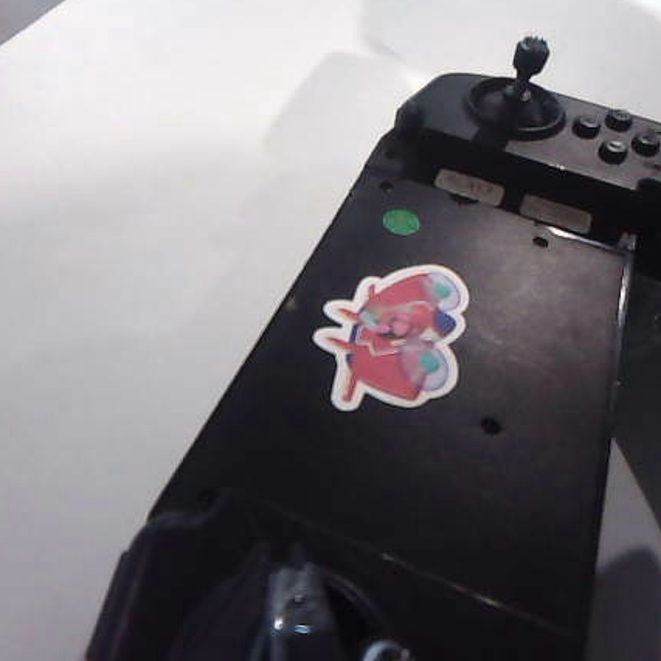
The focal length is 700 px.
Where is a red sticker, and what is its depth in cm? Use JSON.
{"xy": [399, 326], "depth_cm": 16.7}
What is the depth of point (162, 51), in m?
0.261
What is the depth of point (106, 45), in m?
0.255
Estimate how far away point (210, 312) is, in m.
0.191
